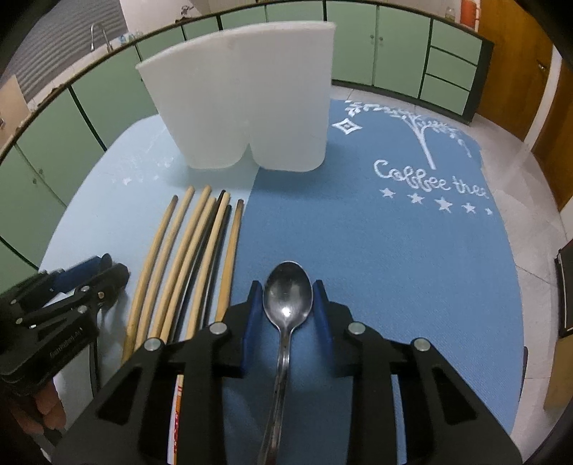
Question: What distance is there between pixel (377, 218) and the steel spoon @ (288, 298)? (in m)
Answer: 0.088 m.

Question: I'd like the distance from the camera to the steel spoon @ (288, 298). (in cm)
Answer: 12.1 cm.

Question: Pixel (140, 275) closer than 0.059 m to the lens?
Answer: No.

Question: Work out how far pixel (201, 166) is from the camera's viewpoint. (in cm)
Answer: 19.8 cm.

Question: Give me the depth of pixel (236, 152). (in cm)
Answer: 19.2 cm.

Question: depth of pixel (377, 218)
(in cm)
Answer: 15.4 cm.

